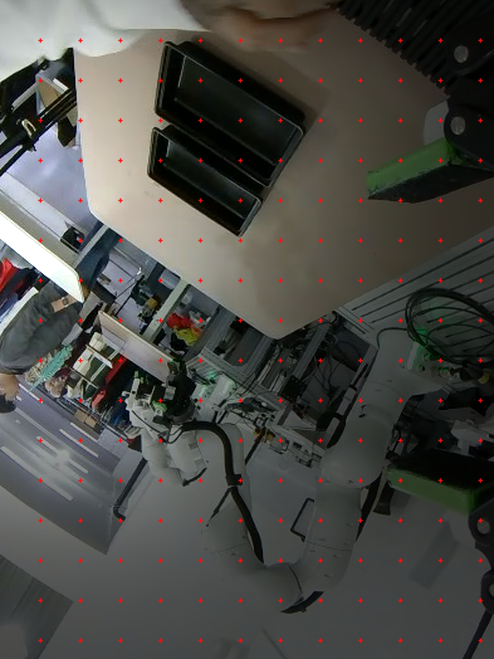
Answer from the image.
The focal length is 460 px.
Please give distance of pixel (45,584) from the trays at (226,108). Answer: 4.29 metres
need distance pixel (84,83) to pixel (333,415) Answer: 2.51 metres
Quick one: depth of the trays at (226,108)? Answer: 0.52 metres
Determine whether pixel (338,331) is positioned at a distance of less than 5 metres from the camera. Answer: yes
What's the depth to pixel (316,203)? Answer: 0.60 metres
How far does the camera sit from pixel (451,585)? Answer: 2.64 metres
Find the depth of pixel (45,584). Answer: 3.42 metres
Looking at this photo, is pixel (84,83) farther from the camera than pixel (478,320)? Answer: no
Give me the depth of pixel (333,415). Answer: 2.81 metres
